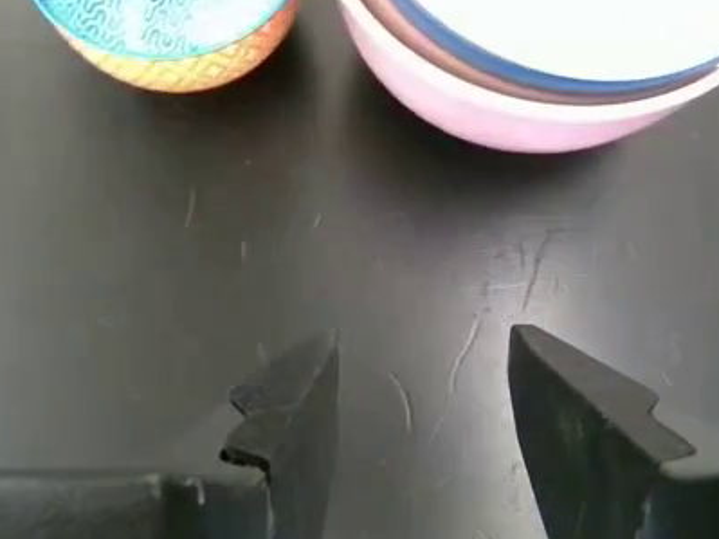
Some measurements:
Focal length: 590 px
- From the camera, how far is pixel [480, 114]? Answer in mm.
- about 204 millimeters
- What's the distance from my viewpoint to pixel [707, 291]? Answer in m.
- about 0.264 meters
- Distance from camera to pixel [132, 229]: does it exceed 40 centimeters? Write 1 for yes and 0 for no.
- 0
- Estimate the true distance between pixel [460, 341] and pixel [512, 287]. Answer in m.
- about 0.035 meters
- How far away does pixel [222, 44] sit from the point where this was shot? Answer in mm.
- about 225 millimeters
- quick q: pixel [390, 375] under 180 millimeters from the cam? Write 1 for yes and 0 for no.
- 0
